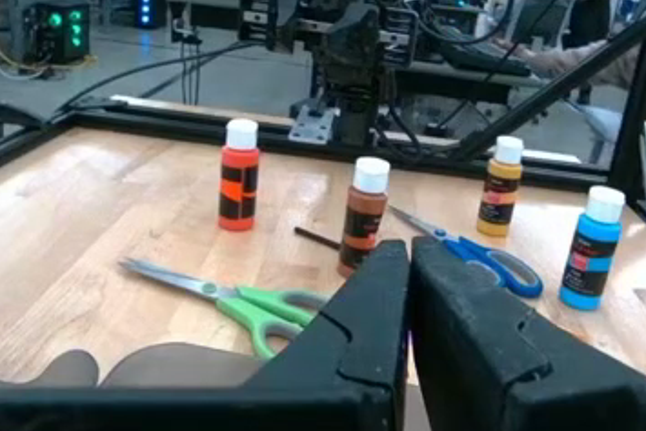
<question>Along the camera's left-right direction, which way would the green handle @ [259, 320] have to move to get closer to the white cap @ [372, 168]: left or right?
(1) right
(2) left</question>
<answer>1</answer>
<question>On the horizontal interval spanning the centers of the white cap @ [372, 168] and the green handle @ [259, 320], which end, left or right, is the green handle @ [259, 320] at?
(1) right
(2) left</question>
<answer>2</answer>
